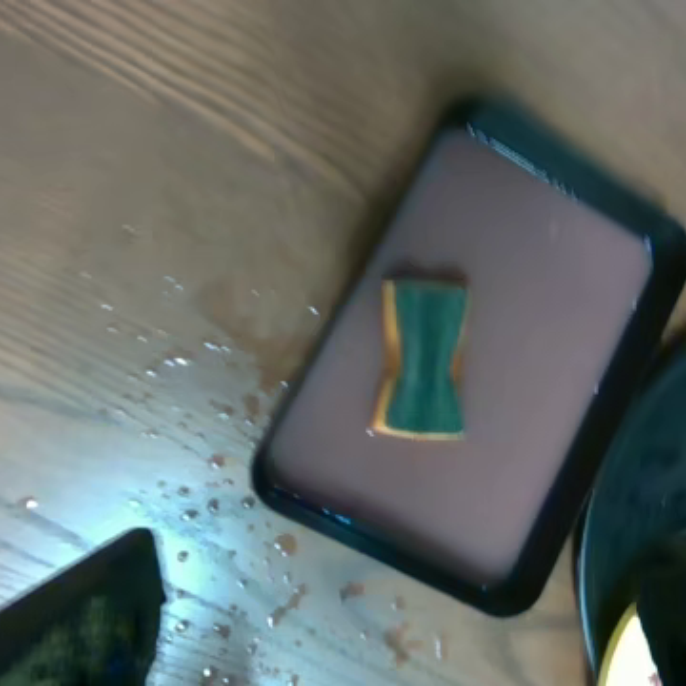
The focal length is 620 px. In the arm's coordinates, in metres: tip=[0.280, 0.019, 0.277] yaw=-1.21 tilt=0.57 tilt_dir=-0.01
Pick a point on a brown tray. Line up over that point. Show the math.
Brown tray: pixel (549, 286)
Where the gripper would land: (290, 430)
Gap right in the image ≈ 0.166 m
Gap up in the image ≈ 0.095 m
Image right, in the arm's axes = (cos(yaw), sin(yaw)) = (cos(-1.21), sin(-1.21)) = (0.353, -0.936)
Image up, in the arm's axes = (-sin(yaw), cos(yaw)) = (0.936, 0.353)
Move = gap right · image right + gap up · image up = 0.166 · (0.353, -0.936) + 0.095 · (0.936, 0.353) = (0.148, -0.122) m
New position = tip + move = (0.280, 0.019) + (0.148, -0.122) = (0.428, -0.103) m
Distance to move = √(0.148² + (-0.122)²) = 0.192 m
Lined up before the move (within 0.02 m)? 0.192 ≥ 0.02, so no
